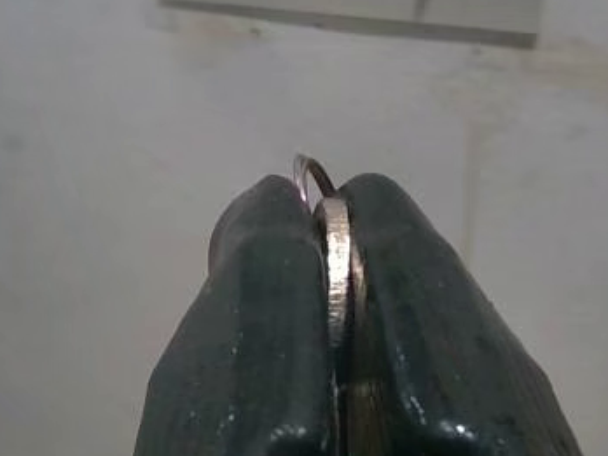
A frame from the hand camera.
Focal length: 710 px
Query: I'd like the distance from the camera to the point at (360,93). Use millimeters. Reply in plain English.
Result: The point at (360,93) has a depth from the camera of 511 millimeters.
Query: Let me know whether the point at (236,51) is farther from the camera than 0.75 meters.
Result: Nope.
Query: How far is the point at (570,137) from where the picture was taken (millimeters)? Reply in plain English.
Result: In this image, the depth of the point at (570,137) is roughly 457 millimeters.
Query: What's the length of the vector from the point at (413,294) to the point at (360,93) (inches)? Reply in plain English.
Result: The point at (413,294) and the point at (360,93) sit about 17.9 inches from each other.
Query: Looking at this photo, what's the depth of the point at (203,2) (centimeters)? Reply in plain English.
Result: The point at (203,2) has a depth from the camera of 54.5 centimeters.
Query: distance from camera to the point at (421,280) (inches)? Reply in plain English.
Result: The z-distance from the camera to the point at (421,280) is 2.8 inches.
